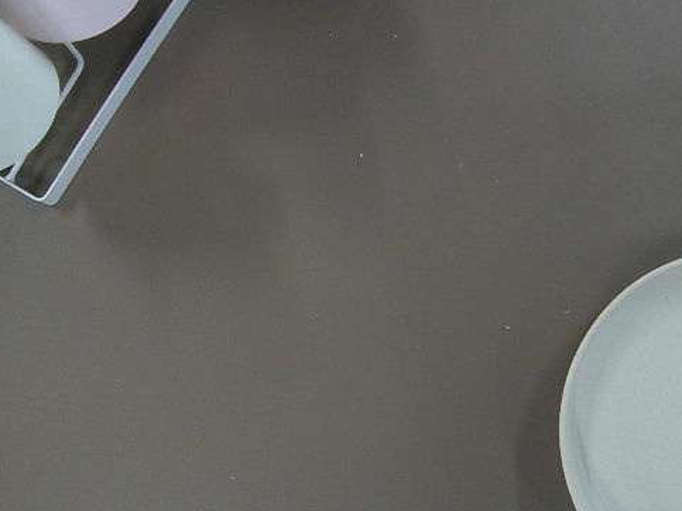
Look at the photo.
Would you say the point at (489, 55) lies more than 81 cm from where the camera is?
No

Camera distance of the cup rack at (78, 59)?
40 cm

Give me the depth of the point at (182, 436).
38 cm

Tell me the distance between the cup rack at (78, 59) and the point at (256, 31).
11 cm

